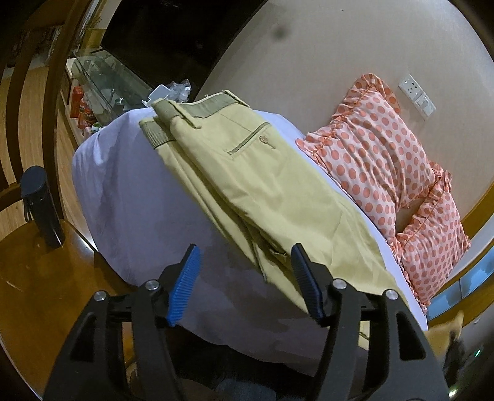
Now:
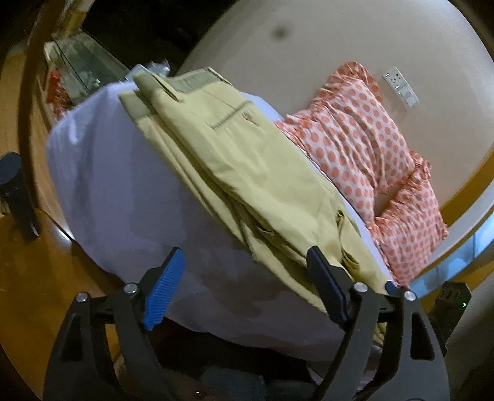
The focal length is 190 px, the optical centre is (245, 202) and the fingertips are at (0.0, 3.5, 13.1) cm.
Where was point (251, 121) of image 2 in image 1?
[267, 144]
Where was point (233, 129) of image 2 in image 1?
[249, 154]
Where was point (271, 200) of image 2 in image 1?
[284, 223]
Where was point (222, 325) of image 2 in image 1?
[239, 339]
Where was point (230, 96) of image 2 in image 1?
[246, 119]
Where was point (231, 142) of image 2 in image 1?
[246, 166]
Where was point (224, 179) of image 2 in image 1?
[238, 204]
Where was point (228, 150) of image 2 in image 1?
[243, 175]
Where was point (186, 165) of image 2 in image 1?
[203, 190]
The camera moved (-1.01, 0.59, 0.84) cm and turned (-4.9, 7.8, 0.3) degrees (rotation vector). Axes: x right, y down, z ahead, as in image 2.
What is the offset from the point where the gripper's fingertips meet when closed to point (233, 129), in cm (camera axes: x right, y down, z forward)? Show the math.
In image 1: (249, 154)
Lens distortion: too large to triangulate
Estimated depth ≈ 18.9 cm
Right of the camera ≈ -1.3 cm
Down from the camera ≈ -7.6 cm
Offset = (right, down, depth) - fingertips = (-1.3, -7.6, 18.9) - (0.0, 3.5, 13.1) = (-1.3, -11.1, 5.8) cm
Would the fingertips close on that exact spot? no
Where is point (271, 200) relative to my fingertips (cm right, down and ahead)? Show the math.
In image 1: (284, 223)
Lens distortion: small
With the camera's turn undone = (284, 223) rotated by (4.9, -7.8, -0.3) degrees = (258, 206)
Disparity in x = 258 - 271 = -13 px
Pixels from centre = 258 - 245 = 13 px
Depth = (focal length * move right - pixels from centre * move ahead) / disparity = (190 * (-1.01) - 13 * 0.84) / (-13) = (-191.9 - 10.92) / (-13) = -202.82 / (-13) = 15.6 cm
Right of the camera = (x - centre x) * depth / focal length = (271 - 245) * 15.6 / 190 = 2.1 cm
Down from the camera = (y - centre y) * depth / focal length = (200 - 202) * 15.6 / 190 = -0.2 cm
Offset = (right, down, depth) - fingertips = (2.1, -0.2, 15.6) - (0.0, 3.5, 13.1) = (2.1, -3.7, 2.5) cm
Would the fingertips close on that exact spot? no
